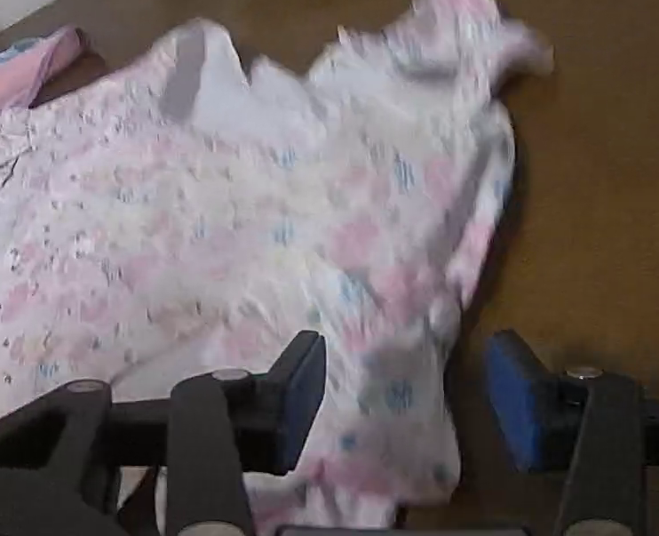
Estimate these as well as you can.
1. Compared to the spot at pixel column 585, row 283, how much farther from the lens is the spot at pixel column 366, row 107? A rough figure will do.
approximately 9 cm
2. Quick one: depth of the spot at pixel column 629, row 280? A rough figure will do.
approximately 20 cm
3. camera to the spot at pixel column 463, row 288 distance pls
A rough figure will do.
approximately 22 cm
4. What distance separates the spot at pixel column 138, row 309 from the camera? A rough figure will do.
approximately 29 cm
